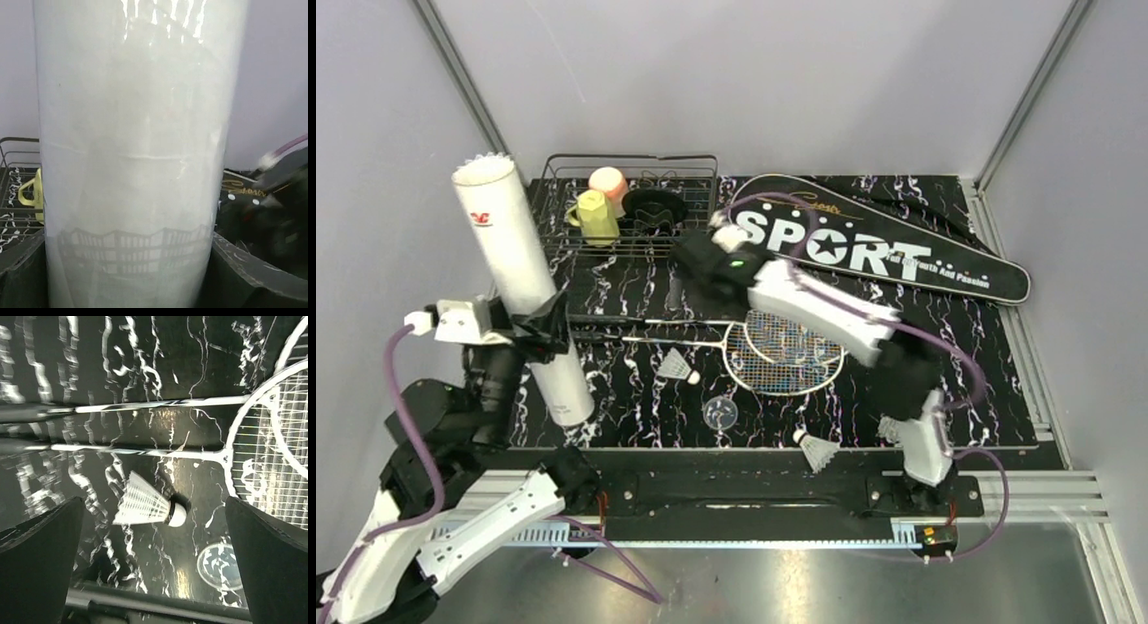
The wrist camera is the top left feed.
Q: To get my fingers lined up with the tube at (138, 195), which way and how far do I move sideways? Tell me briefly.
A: 0.004 m right, approximately.
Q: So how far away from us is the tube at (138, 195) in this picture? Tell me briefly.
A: Around 0.082 m.
